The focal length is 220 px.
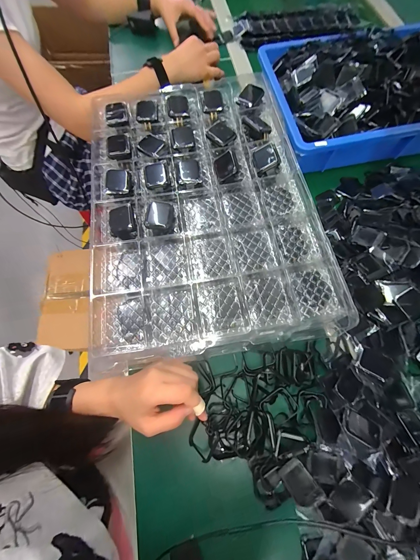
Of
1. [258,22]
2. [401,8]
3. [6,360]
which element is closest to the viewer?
[6,360]

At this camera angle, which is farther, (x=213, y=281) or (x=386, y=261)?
(x=386, y=261)

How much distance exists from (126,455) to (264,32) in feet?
3.264

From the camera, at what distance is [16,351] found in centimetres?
31.5

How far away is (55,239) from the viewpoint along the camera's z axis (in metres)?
1.596

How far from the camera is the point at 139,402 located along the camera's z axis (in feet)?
0.807

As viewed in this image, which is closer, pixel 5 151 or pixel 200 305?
pixel 200 305

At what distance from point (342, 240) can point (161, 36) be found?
76.3 cm

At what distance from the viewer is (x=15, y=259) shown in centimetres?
156.6

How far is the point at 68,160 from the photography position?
64.3 centimetres

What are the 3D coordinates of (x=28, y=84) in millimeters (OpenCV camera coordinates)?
(-324, -350, 399)

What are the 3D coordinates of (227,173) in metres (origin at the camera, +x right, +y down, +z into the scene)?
(0.026, -0.154, 0.324)

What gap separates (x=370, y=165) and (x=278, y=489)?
1.856 ft

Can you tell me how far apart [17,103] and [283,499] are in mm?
904

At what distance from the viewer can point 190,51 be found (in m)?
0.463

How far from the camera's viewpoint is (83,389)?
29.6 centimetres

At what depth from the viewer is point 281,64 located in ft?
1.442

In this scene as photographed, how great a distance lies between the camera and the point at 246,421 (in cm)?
28.1

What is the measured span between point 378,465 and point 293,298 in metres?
0.204

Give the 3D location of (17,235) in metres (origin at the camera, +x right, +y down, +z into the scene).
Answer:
(-1.300, -0.301, 1.509)

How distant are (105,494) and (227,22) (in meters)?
1.015

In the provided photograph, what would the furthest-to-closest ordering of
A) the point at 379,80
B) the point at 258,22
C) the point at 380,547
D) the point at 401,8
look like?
1. the point at 401,8
2. the point at 258,22
3. the point at 379,80
4. the point at 380,547

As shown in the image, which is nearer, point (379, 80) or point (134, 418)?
point (134, 418)
